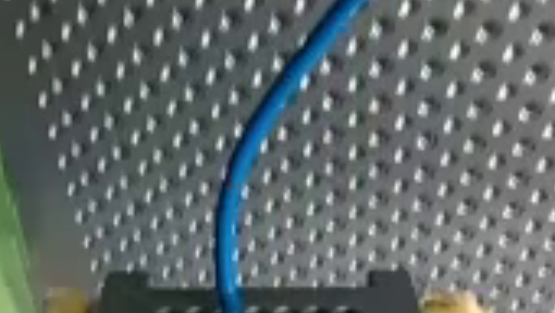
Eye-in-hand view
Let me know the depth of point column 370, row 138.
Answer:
It's 42.6 cm away.
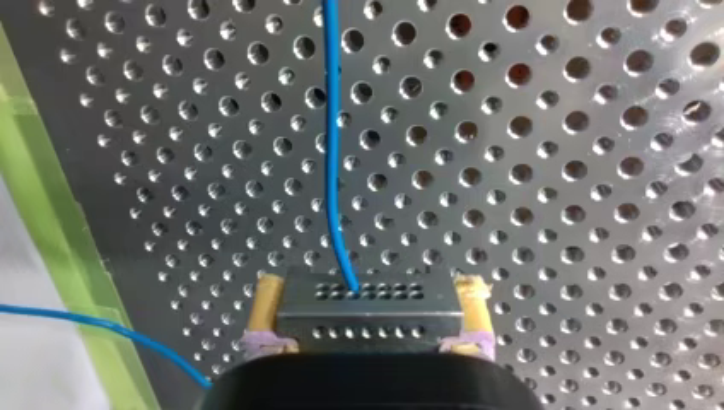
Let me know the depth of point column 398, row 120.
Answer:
It's 20.9 cm away.
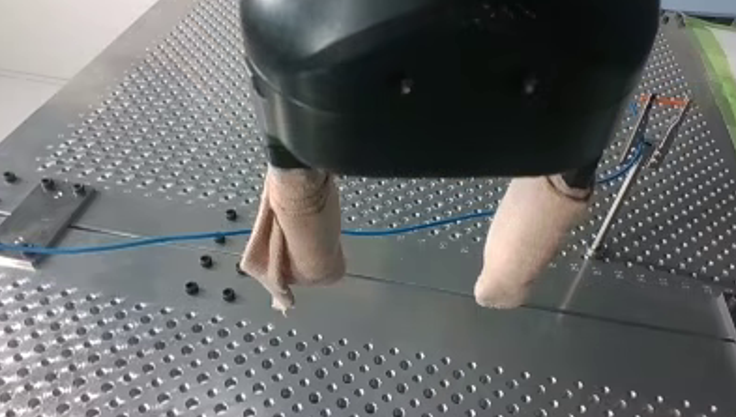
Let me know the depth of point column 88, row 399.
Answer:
It's 38.7 cm away.
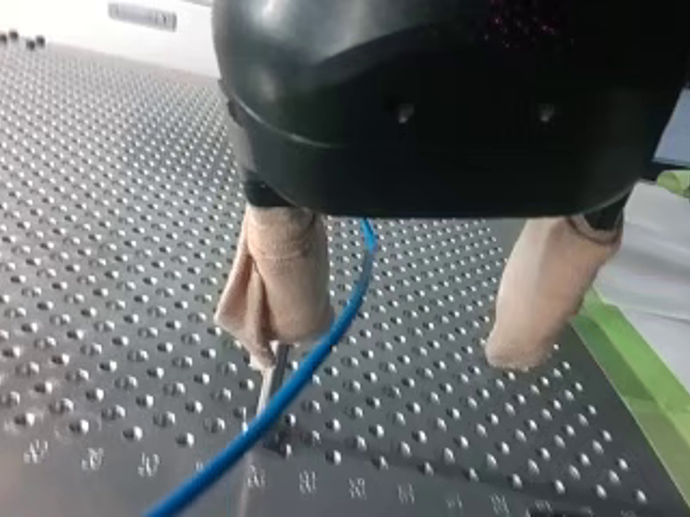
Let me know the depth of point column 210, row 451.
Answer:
It's 26.0 cm away.
